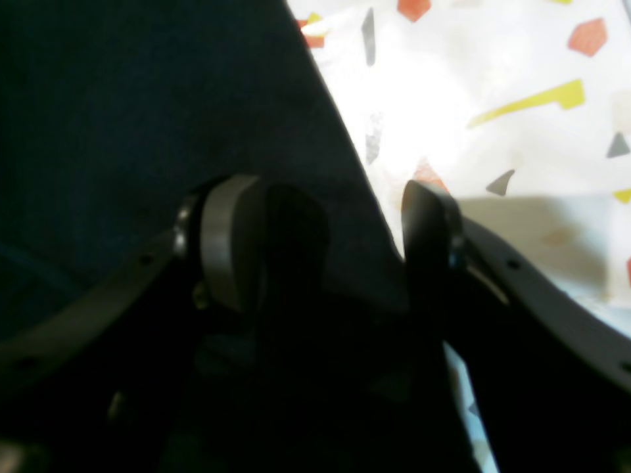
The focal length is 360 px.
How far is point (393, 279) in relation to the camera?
0.104 metres

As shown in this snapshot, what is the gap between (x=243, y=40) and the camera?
10.8 cm

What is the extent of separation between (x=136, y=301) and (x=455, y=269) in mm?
64

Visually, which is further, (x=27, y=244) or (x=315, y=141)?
(x=27, y=244)

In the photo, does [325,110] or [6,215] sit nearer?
[325,110]

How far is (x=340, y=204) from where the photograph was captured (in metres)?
0.105

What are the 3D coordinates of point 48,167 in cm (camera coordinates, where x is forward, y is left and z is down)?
(13.3, 9.6, -2.5)

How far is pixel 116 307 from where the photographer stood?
66 millimetres

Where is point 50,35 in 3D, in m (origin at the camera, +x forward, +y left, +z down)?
(0.126, 0.091, -0.069)

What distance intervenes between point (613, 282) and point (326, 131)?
0.092 m

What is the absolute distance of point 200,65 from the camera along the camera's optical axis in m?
0.112

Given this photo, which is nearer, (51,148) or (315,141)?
(315,141)

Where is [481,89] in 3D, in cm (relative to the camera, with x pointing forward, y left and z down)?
(10.0, -4.7, -4.2)

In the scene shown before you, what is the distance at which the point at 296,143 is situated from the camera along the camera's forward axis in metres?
0.107

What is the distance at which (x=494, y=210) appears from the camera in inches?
4.12

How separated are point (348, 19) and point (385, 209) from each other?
5.9 cm

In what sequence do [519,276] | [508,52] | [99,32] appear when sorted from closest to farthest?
[519,276]
[508,52]
[99,32]

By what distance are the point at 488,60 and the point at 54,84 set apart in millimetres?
142

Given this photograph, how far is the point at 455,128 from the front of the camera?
10.4 cm

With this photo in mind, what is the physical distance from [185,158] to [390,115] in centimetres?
6.7

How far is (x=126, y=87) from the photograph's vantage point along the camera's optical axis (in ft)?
0.397

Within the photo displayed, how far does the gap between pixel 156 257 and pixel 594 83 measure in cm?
11.7

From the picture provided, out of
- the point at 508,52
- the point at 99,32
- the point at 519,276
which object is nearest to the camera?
the point at 519,276
